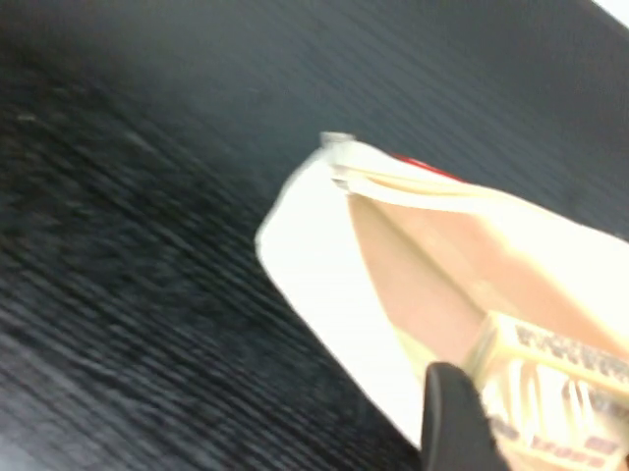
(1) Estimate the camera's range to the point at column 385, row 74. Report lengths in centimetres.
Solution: 29.0 cm, roughly.
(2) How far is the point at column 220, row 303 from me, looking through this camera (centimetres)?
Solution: About 27.8 cm from the camera.
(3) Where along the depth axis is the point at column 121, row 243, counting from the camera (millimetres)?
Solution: Roughly 277 mm from the viewpoint.
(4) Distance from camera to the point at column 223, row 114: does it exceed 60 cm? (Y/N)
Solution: N
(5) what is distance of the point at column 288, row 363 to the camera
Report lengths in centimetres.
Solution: Estimated at 28.0 cm.
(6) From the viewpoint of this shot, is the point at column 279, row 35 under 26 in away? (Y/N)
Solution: Y
